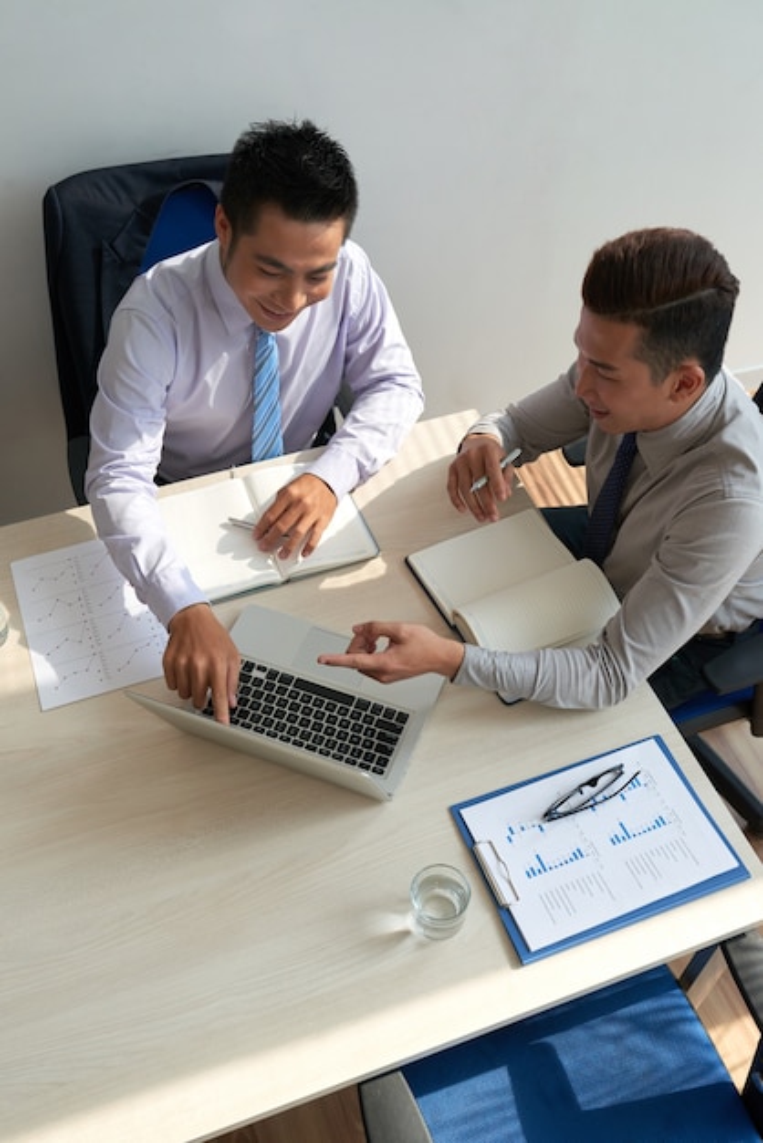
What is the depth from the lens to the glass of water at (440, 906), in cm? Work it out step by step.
Edge pixels: (439, 864), (439, 940)
True size across the line of sight: about 9.2 cm
Size in pixels = 940 - 864 = 76 px
Focal length: about 920 px
Depth = focal length * true size / size in pixels = 920 * 9.2 / 76 = 111.4 cm
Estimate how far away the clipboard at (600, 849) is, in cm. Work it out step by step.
Edge pixels: (485, 885), (701, 803)
True size across the line of sight: about 28.9 cm
Size in pixels = sqrt((701 - 485)^2 + (885 - 803)^2) = 231 px
Depth = focal length * true size / size in pixels = 920 * 28.9 / 231 = 115.1 cm
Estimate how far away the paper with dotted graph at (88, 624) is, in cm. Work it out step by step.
Edge pixels: (68, 546), (108, 693)
True size across the line of sight: about 23.1 cm
Size in pixels = sqrt((108 - 68)^2 + (693 - 546)^2) = 152 px
Depth = focal length * true size / size in pixels = 920 * 23.1 / 152 = 139.8 cm
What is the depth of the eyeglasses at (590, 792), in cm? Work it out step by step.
Edge pixels: (542, 820), (639, 769)
True size across the line of sight: about 14.4 cm
Size in pixels = sqrt((639 - 542)^2 + (820 - 769)^2) = 110 px
Depth = focal length * true size / size in pixels = 920 * 14.4 / 110 = 120.4 cm
